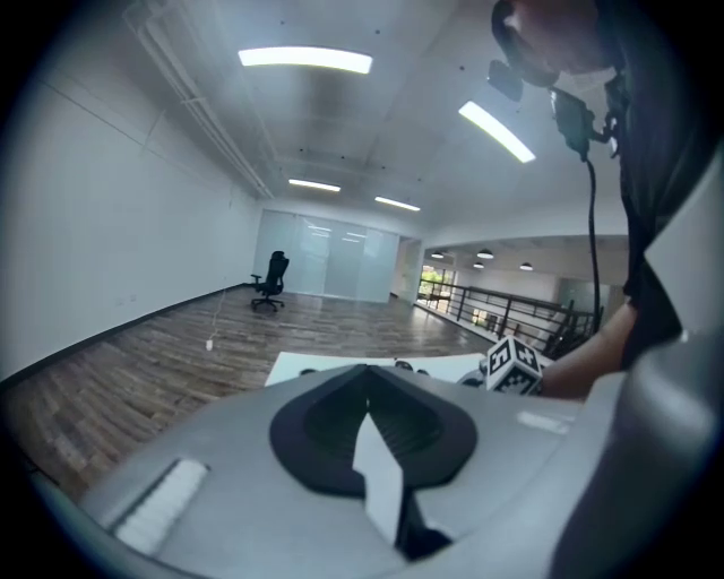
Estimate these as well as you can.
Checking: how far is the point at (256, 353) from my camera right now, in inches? 60.2
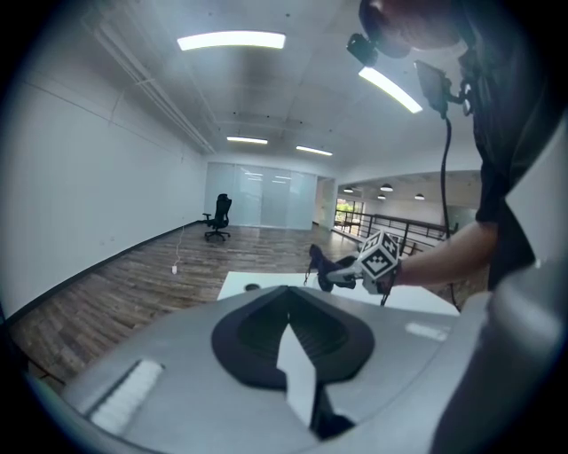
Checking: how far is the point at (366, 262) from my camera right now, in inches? 10.5
